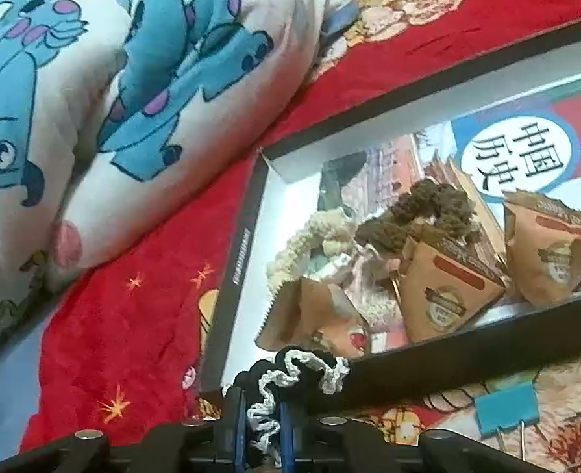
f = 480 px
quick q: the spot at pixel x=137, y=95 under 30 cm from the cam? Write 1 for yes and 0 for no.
0
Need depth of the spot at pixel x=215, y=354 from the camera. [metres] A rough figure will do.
Estimated at 0.26 m.
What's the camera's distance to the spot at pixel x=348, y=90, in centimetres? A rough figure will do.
47 cm from the camera.
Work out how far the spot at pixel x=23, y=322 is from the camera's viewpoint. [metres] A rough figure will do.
Maybe 0.55 m.
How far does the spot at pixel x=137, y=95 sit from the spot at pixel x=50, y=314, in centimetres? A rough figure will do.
About 27 cm, straight-line.
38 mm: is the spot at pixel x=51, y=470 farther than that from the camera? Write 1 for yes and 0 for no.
1
